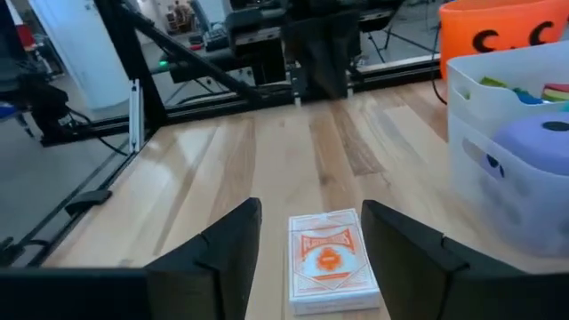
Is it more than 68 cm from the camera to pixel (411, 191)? No
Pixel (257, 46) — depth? Approx. 30.3 cm
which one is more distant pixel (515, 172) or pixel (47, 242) Pixel (47, 242)
